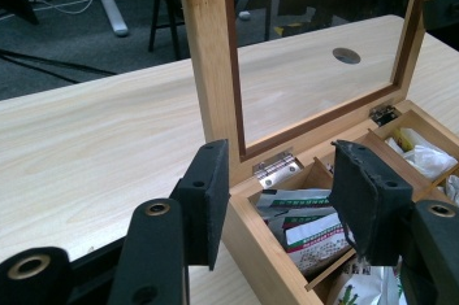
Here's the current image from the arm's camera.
From the image, the width of the hinge located at (280,166) is estimated at 18 mm.
